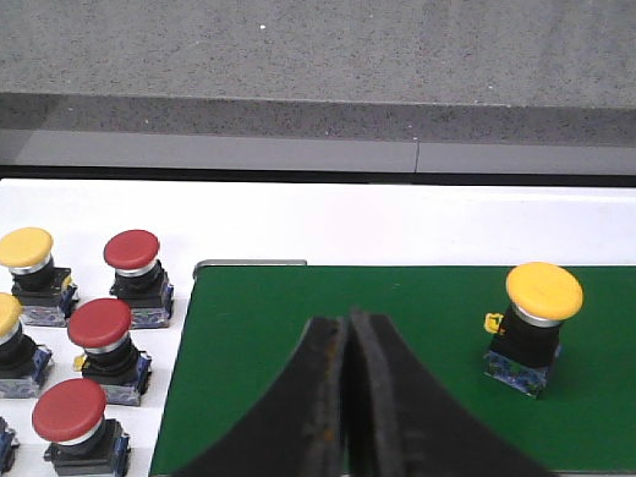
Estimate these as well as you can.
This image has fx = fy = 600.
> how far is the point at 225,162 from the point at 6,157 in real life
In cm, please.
Somewhere around 21.4 centimetres.
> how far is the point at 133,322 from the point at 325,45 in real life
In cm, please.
Somewhere around 33.8 centimetres.
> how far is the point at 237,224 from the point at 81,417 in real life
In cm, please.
Somewhere around 25.3 centimetres.
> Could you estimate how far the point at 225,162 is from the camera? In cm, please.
60.3 centimetres, roughly.
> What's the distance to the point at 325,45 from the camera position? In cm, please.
Close to 62.1 centimetres.
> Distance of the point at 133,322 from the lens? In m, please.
The camera is 0.469 metres from the point at 133,322.
